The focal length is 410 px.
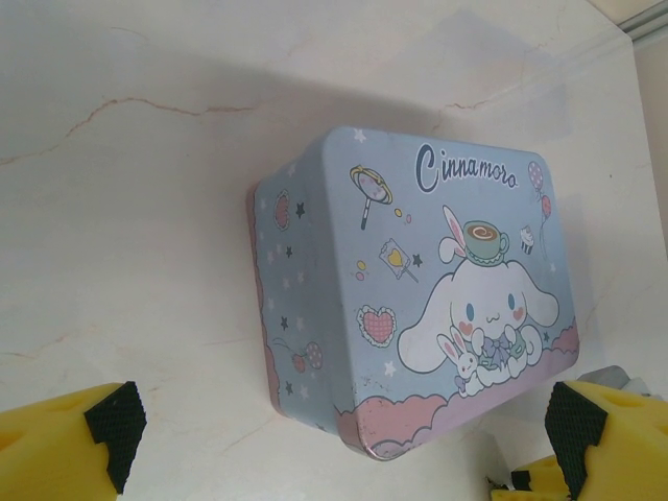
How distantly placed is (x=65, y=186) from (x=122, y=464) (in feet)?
0.415

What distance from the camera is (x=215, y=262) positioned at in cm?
20.0

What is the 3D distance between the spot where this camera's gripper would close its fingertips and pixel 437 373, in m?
0.090

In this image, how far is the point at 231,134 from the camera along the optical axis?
0.215 meters

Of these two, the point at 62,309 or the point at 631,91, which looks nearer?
the point at 62,309

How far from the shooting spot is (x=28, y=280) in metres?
0.156

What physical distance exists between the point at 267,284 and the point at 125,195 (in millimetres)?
75

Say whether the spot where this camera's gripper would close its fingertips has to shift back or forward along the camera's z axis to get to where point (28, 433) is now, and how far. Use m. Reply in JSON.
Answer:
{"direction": "back", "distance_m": 0.024}

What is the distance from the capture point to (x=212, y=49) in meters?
0.215

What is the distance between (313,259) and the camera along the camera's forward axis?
0.534 ft

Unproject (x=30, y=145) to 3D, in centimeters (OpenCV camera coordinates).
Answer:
(-12.2, -4.1, 16.3)

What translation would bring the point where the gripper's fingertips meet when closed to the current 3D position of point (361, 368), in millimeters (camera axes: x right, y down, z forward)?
(8, 9, 56)

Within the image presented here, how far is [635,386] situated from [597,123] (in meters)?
0.389

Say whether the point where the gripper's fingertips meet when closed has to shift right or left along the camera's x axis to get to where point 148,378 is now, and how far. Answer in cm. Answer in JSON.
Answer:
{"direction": "left", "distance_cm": 8.2}

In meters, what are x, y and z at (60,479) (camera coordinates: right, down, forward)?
(-0.047, 0.039, 0.069)

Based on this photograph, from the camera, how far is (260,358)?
207mm

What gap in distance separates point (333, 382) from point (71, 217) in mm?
126

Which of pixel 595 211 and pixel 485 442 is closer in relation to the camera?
pixel 485 442

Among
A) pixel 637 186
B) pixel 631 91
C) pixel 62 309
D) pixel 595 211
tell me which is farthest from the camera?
pixel 631 91

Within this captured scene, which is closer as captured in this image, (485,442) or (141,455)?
(141,455)

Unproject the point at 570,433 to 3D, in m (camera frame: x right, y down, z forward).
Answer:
(0.049, 0.039, 0.085)

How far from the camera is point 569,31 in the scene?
0.496 meters

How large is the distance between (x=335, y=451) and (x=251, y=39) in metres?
0.234

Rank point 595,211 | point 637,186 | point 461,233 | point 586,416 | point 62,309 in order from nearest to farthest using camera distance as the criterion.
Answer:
point 586,416 → point 62,309 → point 461,233 → point 595,211 → point 637,186

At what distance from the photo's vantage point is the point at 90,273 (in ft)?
0.553

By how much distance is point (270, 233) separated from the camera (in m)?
0.194

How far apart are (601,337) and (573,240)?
0.107 meters
